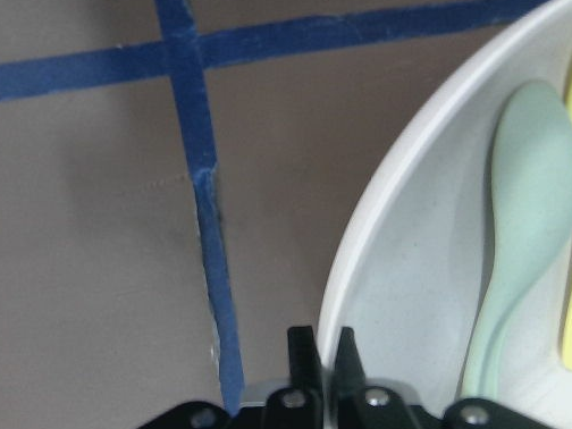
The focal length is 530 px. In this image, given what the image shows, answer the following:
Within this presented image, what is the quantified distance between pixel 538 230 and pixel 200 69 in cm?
13.1

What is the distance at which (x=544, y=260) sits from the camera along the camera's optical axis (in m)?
0.200

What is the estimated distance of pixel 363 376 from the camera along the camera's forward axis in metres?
0.123

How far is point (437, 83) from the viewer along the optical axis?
7.22 inches

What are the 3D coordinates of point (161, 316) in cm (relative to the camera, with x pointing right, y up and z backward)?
(-4.6, -3.8, -19.6)

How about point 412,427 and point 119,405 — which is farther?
point 119,405

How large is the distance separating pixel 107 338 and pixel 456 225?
0.133m

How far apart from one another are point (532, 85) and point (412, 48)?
0.131 ft

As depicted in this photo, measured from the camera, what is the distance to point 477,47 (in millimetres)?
181

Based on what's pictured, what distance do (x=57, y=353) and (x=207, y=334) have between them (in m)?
0.054

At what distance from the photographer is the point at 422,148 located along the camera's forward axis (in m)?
0.154

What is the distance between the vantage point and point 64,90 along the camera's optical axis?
0.154 meters

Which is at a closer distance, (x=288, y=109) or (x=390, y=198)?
(x=390, y=198)

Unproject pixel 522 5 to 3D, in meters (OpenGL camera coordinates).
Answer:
(0.079, 0.070, -0.179)

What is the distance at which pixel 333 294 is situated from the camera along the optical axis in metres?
0.156

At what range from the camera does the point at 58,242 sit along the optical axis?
17.3cm

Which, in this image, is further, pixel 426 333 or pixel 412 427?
pixel 426 333

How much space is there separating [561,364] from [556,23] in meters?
0.159

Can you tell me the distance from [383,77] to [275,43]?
0.039 metres

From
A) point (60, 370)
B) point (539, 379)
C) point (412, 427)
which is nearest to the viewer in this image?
point (412, 427)

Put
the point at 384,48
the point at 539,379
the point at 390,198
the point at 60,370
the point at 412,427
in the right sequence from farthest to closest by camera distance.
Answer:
the point at 539,379 > the point at 60,370 > the point at 384,48 > the point at 390,198 > the point at 412,427

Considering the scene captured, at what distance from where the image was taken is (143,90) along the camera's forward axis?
159 mm

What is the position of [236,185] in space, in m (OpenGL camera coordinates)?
(-0.017, 0.010, -0.181)
